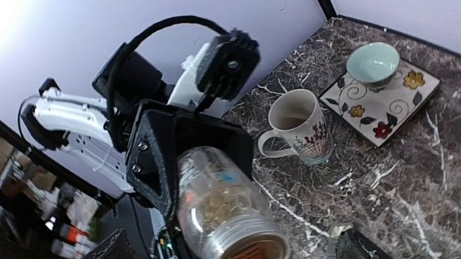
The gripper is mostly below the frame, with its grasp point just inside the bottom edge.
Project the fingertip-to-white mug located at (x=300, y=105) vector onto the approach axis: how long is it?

Roughly 0.372 m.

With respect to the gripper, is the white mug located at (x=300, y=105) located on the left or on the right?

Right, no doubt.

